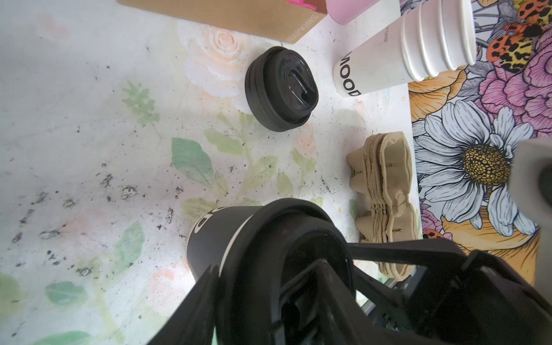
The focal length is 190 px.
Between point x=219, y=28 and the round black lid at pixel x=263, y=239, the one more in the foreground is the round black lid at pixel x=263, y=239.
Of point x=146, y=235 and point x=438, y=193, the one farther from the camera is point x=438, y=193.
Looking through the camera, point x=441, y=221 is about 23.1 inches away.
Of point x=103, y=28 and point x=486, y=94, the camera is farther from point x=486, y=94.
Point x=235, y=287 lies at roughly 3.3 inches from the camera.
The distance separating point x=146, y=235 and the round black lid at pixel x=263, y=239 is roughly 4.7 inches.
